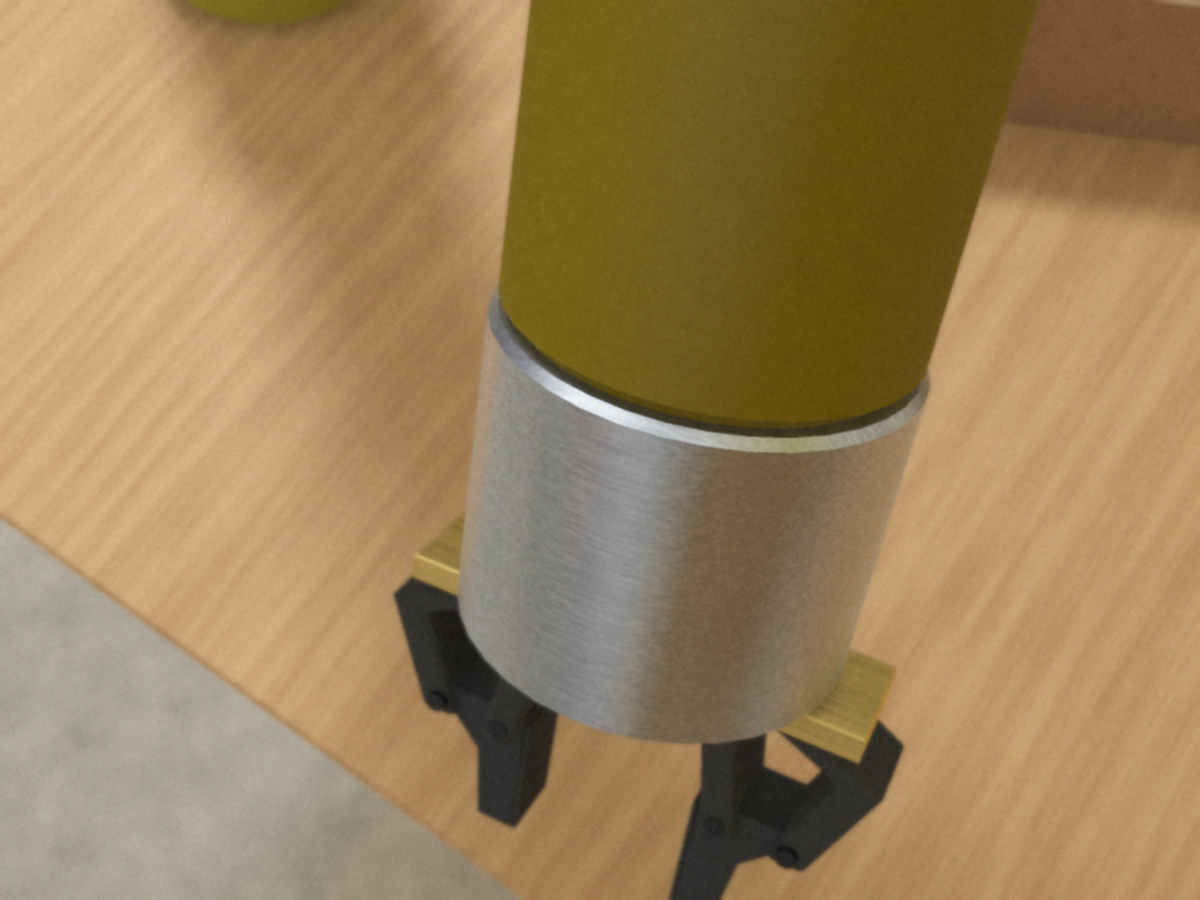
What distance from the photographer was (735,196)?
0.18m

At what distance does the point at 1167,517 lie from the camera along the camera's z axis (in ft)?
1.47

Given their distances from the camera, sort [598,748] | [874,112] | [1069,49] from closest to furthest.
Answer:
[874,112] < [598,748] < [1069,49]

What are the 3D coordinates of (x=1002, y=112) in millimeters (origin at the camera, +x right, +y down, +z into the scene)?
(57, -48, 192)

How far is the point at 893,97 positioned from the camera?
173 mm

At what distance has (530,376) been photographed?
20.8cm

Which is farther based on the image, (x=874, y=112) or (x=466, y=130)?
(x=466, y=130)

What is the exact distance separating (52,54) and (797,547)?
1.352ft

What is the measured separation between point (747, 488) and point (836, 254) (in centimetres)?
3.8

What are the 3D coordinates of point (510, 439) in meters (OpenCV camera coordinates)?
(-0.014, -0.002, 0.216)

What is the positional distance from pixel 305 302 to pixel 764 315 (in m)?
0.31

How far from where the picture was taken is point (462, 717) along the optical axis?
286mm

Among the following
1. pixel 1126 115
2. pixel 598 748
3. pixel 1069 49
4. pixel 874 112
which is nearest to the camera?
pixel 874 112

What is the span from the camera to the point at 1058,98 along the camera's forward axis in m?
0.48

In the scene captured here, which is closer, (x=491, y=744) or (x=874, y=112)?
(x=874, y=112)

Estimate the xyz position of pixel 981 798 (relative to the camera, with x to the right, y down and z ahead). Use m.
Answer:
(0.119, 0.108, 0.418)

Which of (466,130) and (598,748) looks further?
(466,130)

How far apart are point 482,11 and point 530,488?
0.34m

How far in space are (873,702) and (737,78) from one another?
12.5cm

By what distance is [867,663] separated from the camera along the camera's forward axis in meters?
0.26

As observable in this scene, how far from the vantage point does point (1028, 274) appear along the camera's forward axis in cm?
47.6

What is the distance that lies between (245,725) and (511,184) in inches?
45.90

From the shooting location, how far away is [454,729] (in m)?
0.42
